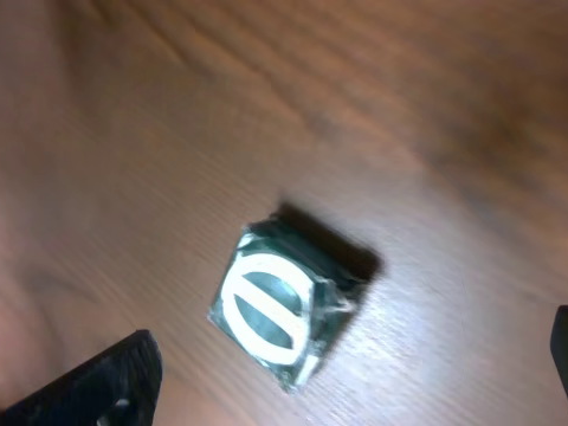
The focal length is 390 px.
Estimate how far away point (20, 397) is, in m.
0.334
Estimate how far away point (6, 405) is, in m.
0.345
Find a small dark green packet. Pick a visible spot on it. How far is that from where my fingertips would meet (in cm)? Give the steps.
Where the fingertips would meet: at (342, 352), depth ≈ 9.5 cm
Small dark green packet: at (284, 305), depth ≈ 17.2 cm
Forward = object depth - fingertip depth = 17.2 - 9.5 = 7.7 cm
Right of the fingertips ≈ -2.6 cm
Down from the fingertips ≈ 0.8 cm
Distance = √(forward² + right² + down²) = √(7.7² + (-2.6)² + 0.8²) = 8.2 cm
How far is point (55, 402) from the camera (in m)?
0.062
